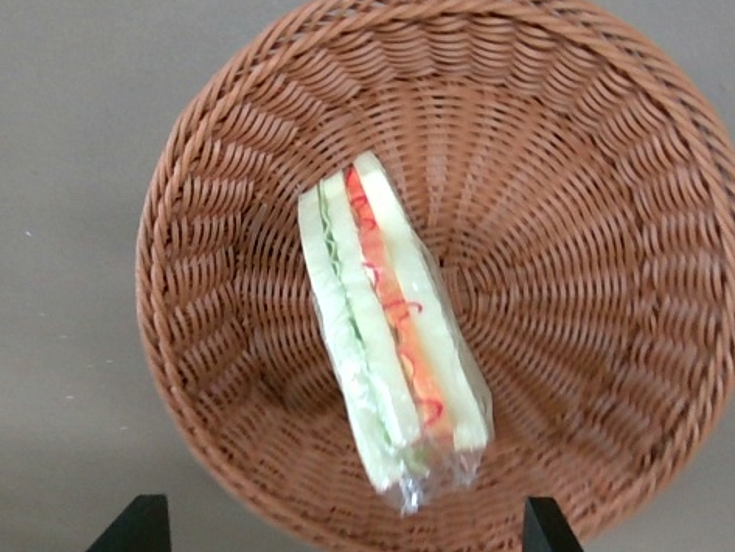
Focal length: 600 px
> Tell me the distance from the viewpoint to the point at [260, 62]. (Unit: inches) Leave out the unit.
10.4
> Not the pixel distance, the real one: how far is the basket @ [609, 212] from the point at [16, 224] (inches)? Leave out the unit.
12.7
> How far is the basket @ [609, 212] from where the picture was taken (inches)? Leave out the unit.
12.0
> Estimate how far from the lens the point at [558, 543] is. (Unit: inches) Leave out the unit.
4.6
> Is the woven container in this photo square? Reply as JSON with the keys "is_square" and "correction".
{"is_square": false, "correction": "The woven container is round, not square."}
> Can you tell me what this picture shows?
A sandwich in clear wrapping, with green and red-orange layers between pale bread, lies in a round brown woven basket on a grey surface, with two dark gripper tips at the bottom edge.
